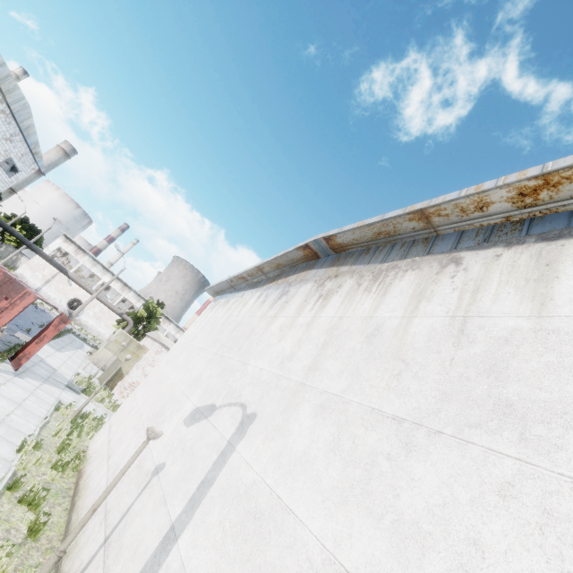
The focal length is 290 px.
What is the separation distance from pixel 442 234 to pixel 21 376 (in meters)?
18.2

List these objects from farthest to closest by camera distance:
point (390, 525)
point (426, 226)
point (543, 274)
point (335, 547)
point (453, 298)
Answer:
1. point (426, 226)
2. point (453, 298)
3. point (543, 274)
4. point (335, 547)
5. point (390, 525)

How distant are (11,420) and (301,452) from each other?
11449 millimetres

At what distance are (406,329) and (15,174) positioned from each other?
3602cm

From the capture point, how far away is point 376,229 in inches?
228

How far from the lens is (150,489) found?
5520mm

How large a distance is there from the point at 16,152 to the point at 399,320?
33388 millimetres

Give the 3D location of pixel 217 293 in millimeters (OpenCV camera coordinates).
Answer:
(-3387, 328, 13984)

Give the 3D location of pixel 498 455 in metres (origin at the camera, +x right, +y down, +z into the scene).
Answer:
(1.66, 1.33, 2.25)

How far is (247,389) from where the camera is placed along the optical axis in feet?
18.6

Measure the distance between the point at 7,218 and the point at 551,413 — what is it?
8008cm

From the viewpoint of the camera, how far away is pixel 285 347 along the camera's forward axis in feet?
19.1

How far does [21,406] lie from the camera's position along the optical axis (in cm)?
1093

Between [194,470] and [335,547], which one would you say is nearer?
[335,547]

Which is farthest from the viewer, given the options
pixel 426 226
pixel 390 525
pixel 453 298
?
pixel 426 226

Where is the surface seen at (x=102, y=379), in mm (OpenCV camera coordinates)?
(-14239, 7171, 22172)

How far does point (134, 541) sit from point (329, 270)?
6.22 m

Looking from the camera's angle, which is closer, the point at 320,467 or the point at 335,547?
the point at 335,547

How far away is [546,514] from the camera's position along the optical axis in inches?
73.4

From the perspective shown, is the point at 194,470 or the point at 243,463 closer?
the point at 243,463

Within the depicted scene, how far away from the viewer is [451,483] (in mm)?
2330

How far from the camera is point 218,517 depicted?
3.80 m

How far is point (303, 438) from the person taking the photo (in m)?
3.77
